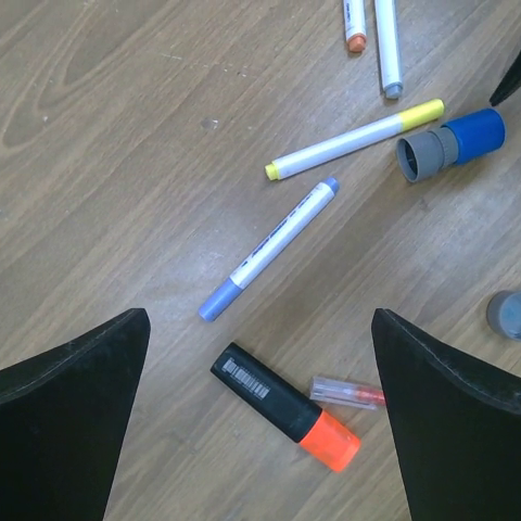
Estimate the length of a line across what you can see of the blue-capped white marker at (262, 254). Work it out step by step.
Real size: about 12.3 cm
Edge pixels: (202, 317), (335, 180)
Apparent size = sqrt((335 - 202)^2 + (317 - 180)^2) = 191 px
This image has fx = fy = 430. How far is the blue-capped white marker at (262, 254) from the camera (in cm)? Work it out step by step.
Distance = focal length * real size / apparent size = 430 * 12.3 / 191 = 27.7 cm
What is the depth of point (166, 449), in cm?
28.2
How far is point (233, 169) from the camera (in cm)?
28.3
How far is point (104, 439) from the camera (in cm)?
11.3
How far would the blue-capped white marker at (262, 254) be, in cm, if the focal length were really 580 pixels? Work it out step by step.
Distance = focal length * real size / apparent size = 580 * 12.3 / 191 = 37.4 cm
